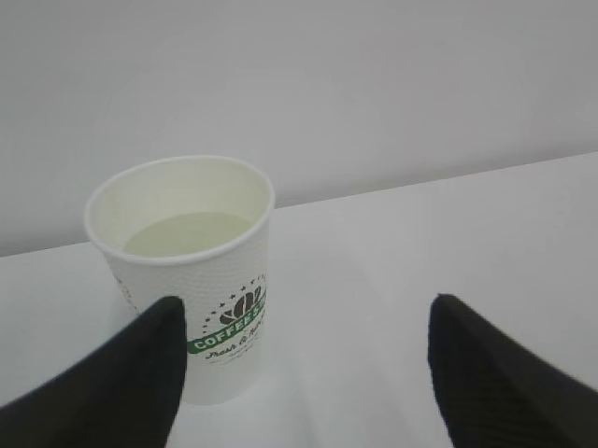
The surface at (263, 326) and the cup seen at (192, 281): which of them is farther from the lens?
surface at (263, 326)
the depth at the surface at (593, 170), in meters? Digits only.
0.453
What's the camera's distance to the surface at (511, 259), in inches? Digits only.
13.6
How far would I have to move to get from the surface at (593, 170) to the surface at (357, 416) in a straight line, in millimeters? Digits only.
363
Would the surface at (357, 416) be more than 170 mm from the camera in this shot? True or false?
true
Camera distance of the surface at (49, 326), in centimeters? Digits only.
30.5
